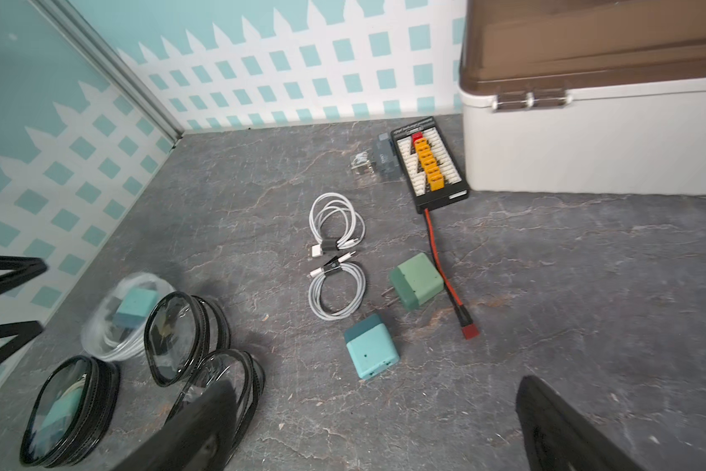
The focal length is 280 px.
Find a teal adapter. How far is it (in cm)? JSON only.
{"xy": [369, 345], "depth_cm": 26.8}
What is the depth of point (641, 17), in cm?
18.6
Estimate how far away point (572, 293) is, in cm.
27.0
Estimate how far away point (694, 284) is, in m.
0.248
